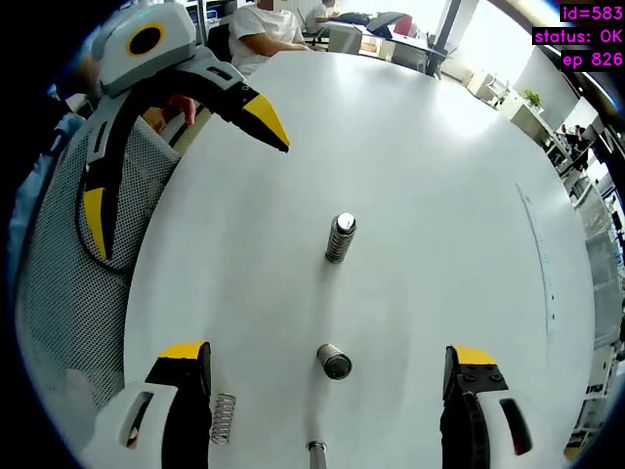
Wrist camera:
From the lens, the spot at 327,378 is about 141 millimeters away.
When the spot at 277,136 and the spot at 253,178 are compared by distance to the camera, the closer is the spot at 277,136.
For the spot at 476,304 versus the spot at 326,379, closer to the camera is the spot at 326,379.
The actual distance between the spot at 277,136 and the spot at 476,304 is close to 241 millimeters.
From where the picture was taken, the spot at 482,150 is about 275 millimeters away.
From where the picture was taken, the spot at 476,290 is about 175 millimeters away.
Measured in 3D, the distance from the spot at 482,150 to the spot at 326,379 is 443 millimeters.
